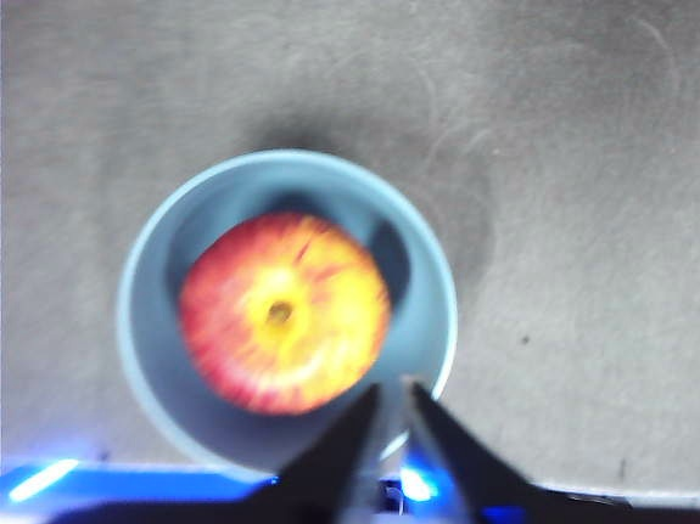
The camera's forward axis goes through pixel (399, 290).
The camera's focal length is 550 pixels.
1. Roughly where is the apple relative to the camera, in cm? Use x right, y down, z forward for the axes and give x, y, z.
(-3.9, 0.4, 18.7)
